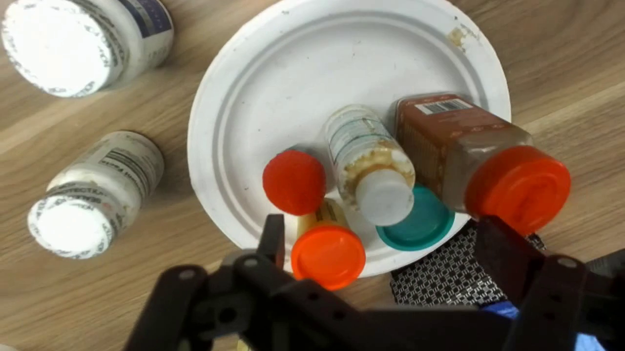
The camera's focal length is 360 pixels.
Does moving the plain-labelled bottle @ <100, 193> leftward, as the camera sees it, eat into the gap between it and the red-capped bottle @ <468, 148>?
no
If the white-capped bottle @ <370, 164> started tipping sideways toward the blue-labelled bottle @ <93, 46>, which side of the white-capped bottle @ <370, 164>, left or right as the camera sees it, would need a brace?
left
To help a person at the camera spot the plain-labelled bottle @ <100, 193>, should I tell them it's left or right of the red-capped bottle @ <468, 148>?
left
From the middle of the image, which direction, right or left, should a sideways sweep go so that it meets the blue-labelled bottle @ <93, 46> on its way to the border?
left
